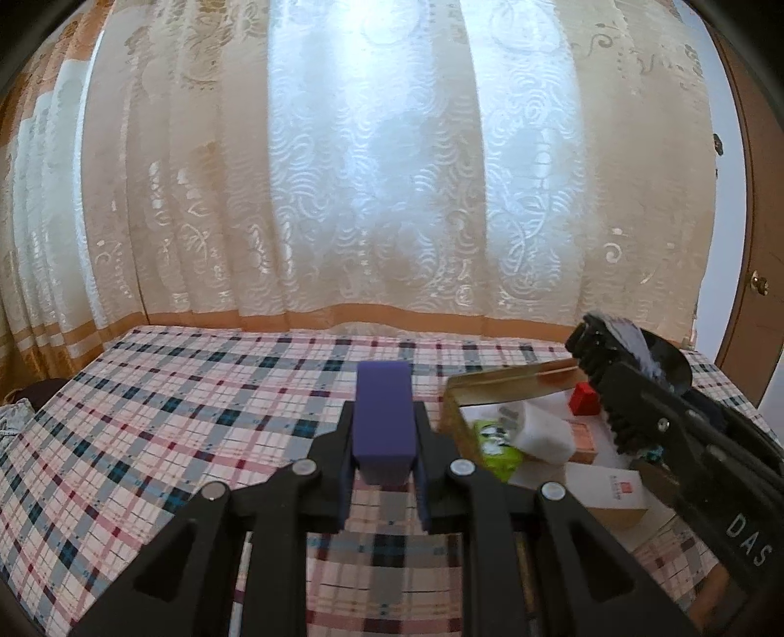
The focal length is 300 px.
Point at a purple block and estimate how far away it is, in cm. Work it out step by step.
Pixel: (382, 429)
Edges: (353, 423), (414, 423)
Apparent span = 414 - 353 = 61 px
Actual span ≈ 2.0 cm
Depth = focal length · actual span / apparent span = 300 · 2.0 / 61 = 9.8 cm
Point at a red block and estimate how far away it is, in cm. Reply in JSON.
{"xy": [583, 403], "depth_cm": 24.8}
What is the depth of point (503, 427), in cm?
20.6
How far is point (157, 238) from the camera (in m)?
0.368
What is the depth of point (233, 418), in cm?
26.4
